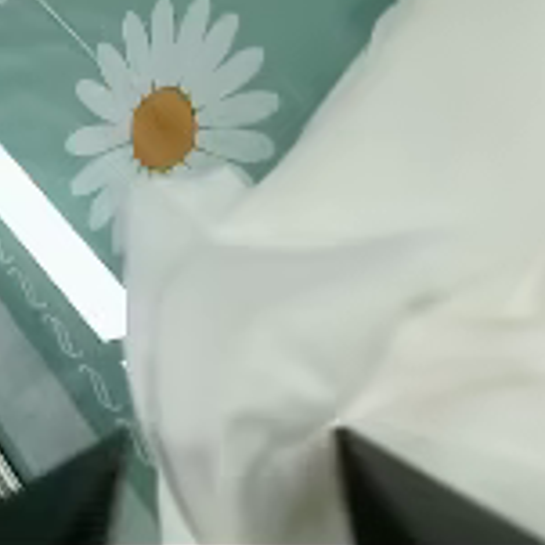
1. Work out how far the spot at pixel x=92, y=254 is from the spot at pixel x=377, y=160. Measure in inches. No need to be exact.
About 7 inches.
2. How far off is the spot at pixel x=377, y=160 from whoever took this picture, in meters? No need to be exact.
About 0.27 meters.
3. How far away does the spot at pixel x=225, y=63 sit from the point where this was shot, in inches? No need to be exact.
Approximately 14 inches.
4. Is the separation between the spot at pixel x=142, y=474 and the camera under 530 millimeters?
Yep.
